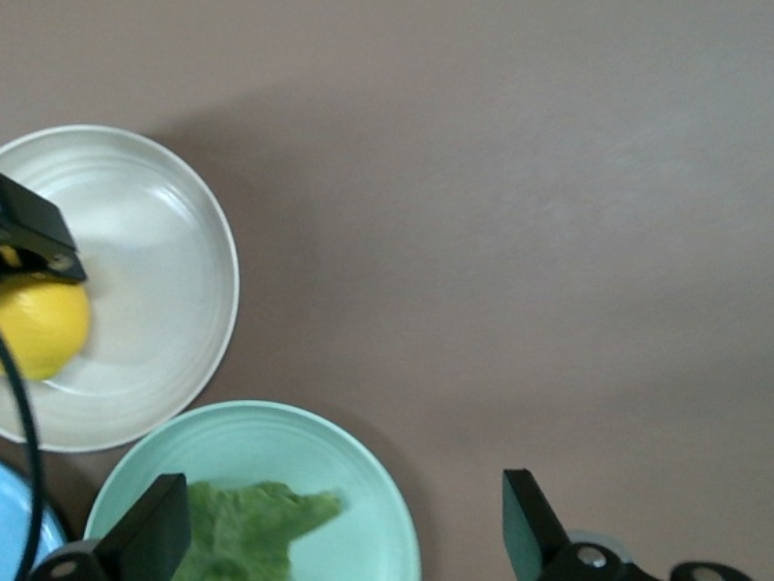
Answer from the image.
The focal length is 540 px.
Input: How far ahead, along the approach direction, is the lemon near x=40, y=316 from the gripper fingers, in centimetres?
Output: 13.8cm
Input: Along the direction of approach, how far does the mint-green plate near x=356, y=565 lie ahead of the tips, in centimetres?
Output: 13.1cm
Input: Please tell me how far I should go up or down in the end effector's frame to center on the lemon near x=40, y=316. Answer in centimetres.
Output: up 2.6cm
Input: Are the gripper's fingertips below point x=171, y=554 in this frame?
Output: no
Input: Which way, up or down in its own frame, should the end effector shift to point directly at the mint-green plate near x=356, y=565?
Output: down
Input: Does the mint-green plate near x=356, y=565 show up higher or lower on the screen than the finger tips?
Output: lower
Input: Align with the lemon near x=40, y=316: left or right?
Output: left
